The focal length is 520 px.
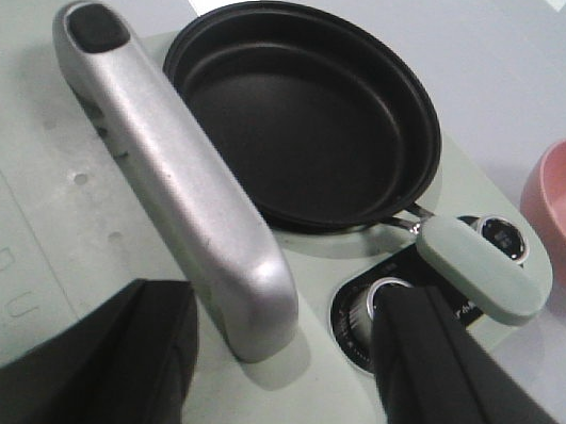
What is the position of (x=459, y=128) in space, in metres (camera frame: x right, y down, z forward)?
(0.154, -0.073, 0.453)

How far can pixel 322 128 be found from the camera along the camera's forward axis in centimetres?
32.6

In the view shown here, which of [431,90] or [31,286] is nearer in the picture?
[31,286]

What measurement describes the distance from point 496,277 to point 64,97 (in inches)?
8.02

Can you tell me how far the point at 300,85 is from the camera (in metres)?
0.342

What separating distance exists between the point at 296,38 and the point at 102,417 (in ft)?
1.013

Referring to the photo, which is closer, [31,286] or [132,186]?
[31,286]

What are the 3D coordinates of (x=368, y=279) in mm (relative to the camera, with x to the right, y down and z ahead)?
(44, 35, 269)

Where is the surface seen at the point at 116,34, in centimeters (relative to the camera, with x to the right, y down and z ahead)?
(-5.7, -6.1, 18.0)

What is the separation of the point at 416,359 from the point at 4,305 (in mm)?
139

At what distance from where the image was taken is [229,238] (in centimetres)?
15.4

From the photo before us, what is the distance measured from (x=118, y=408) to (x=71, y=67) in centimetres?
15.0

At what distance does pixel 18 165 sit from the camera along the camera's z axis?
0.633ft

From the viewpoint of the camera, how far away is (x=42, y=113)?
204 mm

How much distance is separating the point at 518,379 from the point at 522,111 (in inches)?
10.48

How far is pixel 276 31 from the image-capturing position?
0.342 meters

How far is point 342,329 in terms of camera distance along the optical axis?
25.0 centimetres

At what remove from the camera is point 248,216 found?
15.8cm

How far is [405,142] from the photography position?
332 mm

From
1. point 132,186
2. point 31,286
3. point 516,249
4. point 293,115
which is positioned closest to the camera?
point 31,286

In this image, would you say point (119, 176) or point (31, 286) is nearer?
point (31, 286)

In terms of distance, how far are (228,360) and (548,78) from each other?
501 millimetres

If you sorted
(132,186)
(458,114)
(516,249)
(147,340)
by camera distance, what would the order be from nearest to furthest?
1. (147,340)
2. (132,186)
3. (516,249)
4. (458,114)
